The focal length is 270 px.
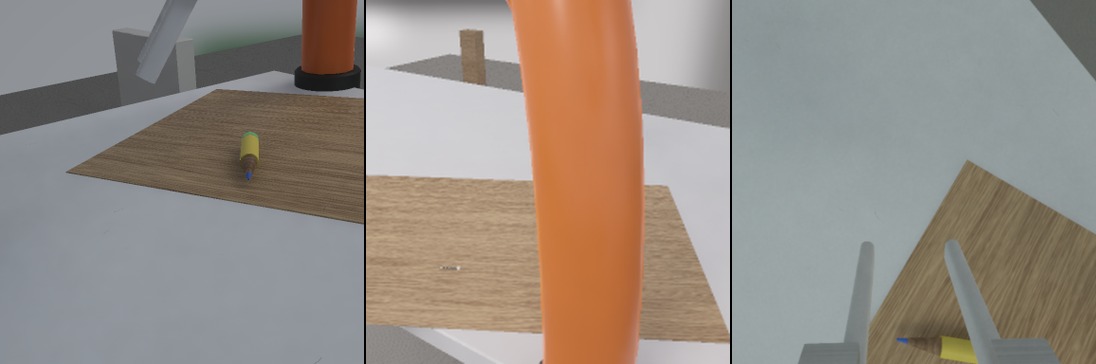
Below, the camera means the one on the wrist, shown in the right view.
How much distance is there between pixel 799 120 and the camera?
0.288m

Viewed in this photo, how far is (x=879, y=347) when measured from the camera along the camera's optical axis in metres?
0.244

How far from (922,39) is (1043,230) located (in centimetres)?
24.7

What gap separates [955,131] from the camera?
0.301 m

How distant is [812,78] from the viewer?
0.986ft

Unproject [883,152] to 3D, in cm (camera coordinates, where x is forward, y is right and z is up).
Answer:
(28.8, -3.3, 3.1)

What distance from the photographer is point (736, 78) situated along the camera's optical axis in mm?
292

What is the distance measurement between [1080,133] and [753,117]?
1.157 feet

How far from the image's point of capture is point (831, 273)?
10.06 inches

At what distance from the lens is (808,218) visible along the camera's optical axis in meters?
0.265

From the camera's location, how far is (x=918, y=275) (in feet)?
0.858

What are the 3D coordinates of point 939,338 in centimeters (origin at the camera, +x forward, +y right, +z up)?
(24.2, 2.2, -13.8)

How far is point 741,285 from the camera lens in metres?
0.245

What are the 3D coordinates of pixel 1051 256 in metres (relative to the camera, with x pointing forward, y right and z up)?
(0.278, 0.133, -0.073)
